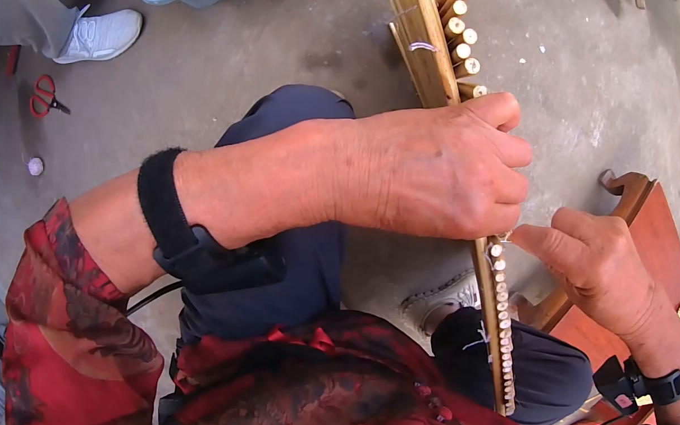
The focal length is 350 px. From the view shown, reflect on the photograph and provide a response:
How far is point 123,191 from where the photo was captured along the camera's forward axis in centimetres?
15.6

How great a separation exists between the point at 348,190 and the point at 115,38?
2.235 ft

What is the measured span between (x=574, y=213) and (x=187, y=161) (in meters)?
0.25

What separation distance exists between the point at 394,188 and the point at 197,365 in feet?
0.90

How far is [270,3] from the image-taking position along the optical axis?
1.888 ft

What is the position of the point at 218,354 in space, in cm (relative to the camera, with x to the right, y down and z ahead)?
(-12.2, 14.0, 30.8)

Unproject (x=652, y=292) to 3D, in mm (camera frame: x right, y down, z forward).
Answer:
(234, 67, 176)

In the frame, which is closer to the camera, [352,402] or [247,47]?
[352,402]

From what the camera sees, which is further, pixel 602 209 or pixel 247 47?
pixel 602 209

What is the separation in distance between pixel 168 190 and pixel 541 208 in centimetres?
80.0

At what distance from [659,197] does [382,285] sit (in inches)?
26.93

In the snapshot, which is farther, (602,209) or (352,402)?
(602,209)

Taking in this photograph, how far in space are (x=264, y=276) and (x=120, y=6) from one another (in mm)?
707

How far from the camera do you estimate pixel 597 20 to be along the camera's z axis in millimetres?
613

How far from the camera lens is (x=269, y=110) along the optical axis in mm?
234

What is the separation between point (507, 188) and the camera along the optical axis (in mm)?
175

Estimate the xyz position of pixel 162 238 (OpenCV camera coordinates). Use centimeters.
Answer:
(-9.0, 1.4, 15.9)

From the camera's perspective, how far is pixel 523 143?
178mm

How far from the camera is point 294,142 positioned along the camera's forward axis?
0.559 ft

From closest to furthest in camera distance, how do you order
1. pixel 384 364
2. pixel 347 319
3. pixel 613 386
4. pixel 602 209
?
1. pixel 613 386
2. pixel 384 364
3. pixel 347 319
4. pixel 602 209

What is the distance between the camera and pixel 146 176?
159 mm

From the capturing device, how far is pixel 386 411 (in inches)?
7.98

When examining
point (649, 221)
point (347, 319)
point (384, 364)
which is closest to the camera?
point (384, 364)
